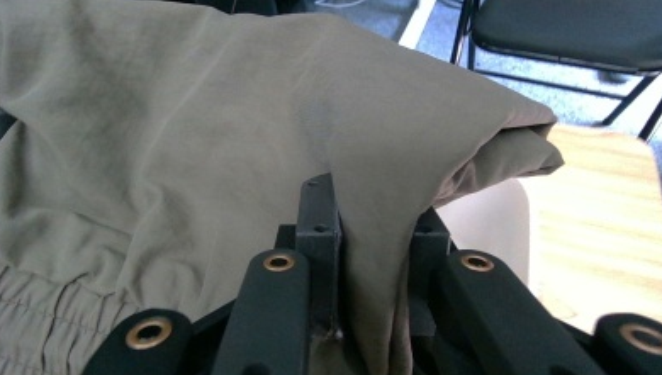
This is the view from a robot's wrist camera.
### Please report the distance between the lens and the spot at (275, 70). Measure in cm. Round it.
Roughly 14 cm.

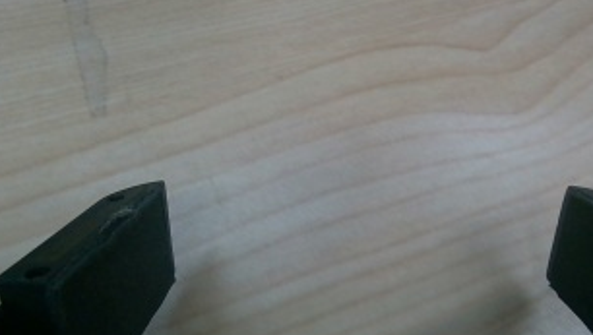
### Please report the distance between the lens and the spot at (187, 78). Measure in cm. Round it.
Roughly 13 cm.

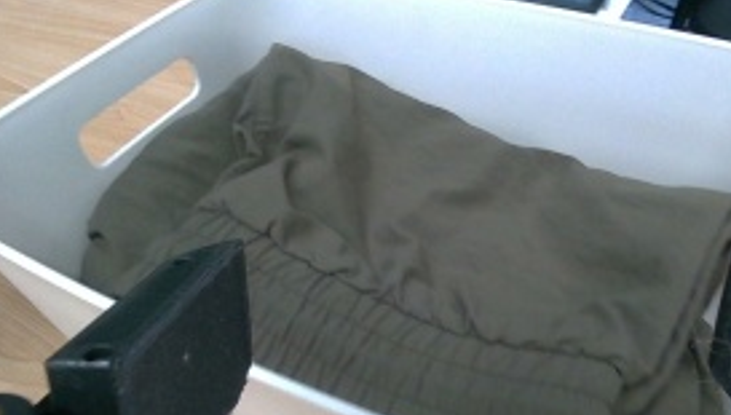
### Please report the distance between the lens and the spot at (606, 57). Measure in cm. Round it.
Roughly 25 cm.

